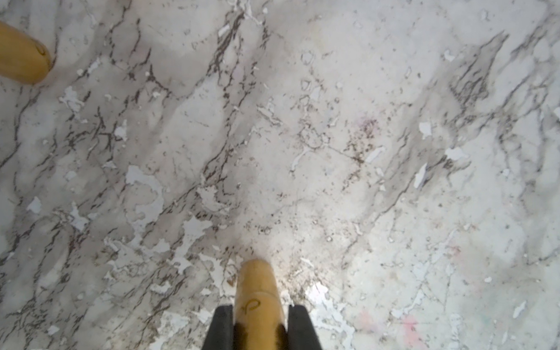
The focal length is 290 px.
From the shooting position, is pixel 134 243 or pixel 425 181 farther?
pixel 425 181

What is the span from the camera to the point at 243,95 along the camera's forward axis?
0.131 m

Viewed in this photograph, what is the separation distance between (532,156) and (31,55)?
0.238 meters

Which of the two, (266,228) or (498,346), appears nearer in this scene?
(266,228)

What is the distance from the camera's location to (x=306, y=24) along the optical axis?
132 millimetres

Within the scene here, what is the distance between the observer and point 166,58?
0.123 m

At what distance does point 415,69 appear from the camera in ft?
0.471

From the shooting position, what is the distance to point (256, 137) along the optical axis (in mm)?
134

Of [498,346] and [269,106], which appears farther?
[498,346]

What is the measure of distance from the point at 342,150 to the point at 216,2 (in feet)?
0.287

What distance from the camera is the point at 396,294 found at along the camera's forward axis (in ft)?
0.504

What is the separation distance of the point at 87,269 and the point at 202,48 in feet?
0.358

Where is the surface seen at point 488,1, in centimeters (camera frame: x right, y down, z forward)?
(10.2, -8.1, 14.6)

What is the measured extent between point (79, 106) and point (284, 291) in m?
0.125

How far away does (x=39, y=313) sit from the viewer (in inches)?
4.94

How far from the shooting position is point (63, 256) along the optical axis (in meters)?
0.125

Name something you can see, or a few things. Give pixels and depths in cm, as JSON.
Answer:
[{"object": "marble worktop", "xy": [416, 117], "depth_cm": 14.6}]

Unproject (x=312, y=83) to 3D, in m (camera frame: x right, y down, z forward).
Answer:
(0.015, -0.041, 0.136)
